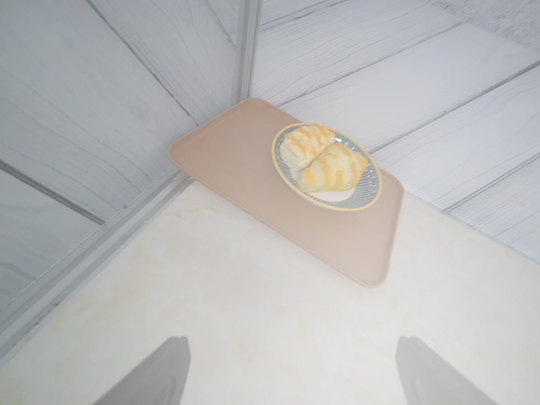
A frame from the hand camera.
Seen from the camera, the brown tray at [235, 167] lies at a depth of 37.2cm.
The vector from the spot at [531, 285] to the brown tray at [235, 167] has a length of 57.6cm.
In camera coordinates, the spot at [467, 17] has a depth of 32.6cm.
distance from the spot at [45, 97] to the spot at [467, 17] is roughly 53.2cm
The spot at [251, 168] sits 37.9cm from the camera.
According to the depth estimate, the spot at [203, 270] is 27.5cm from the camera.
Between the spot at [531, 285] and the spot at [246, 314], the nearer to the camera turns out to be the spot at [246, 314].
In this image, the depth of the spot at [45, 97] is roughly 23.1cm.
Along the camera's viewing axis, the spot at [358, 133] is 45.9cm out.
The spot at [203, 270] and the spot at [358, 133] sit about 38.2cm from each other.
